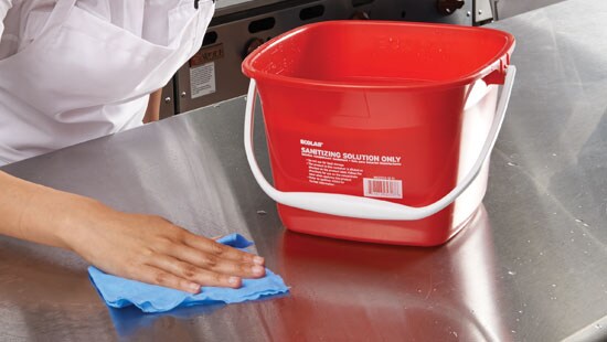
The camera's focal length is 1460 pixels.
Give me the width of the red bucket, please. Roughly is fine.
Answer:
About 25 centimeters
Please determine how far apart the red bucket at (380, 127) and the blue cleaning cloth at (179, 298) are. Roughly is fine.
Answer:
About 24 centimeters
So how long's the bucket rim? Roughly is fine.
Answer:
About 25 centimeters
